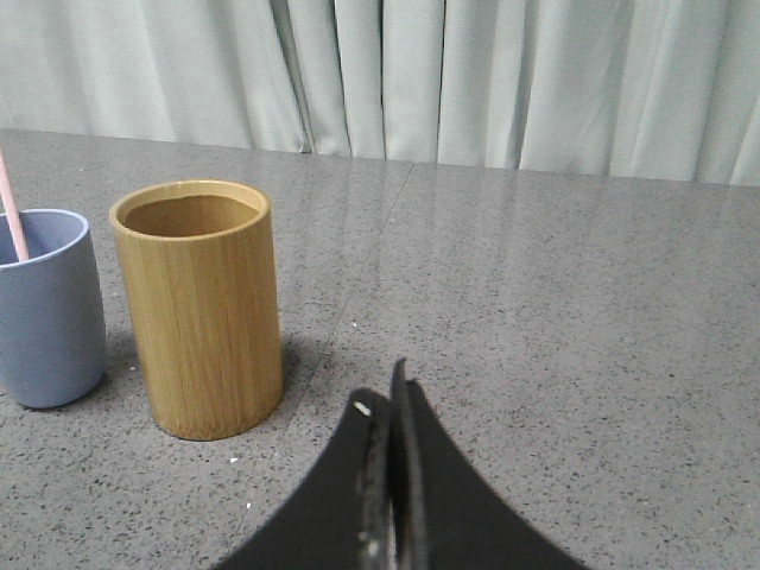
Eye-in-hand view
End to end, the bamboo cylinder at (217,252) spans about 0.151 m.
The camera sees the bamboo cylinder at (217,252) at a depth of 0.288 m.
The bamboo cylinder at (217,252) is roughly 0.077 m across.
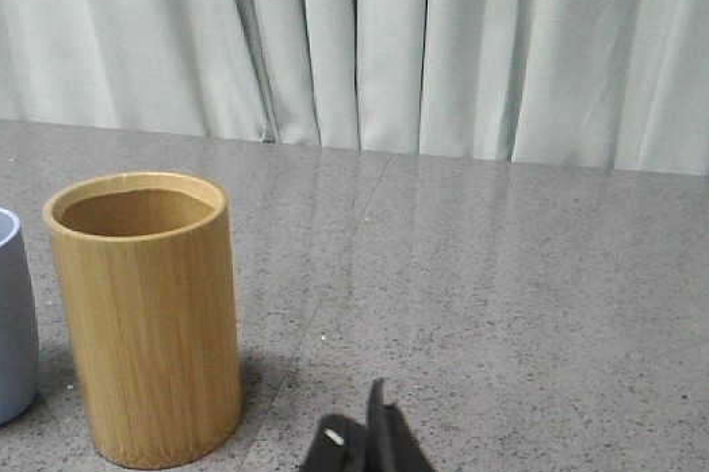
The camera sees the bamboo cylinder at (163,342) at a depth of 0.304 m.
